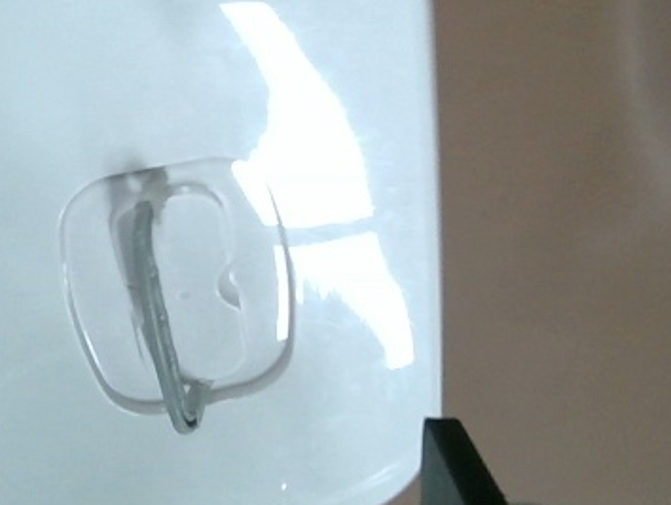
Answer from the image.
(1) Sideways distance, fingertips to the lid in centimeters? Use signs: + is right.
Solution: -3.4
(2) Please tell me if, in the camera image, the end effector must shift up or down to be aimed at the lid.
Solution: up
(3) Along the approach vector, what's the offset from the TCP to the lid in centimeters?
Solution: 11.8
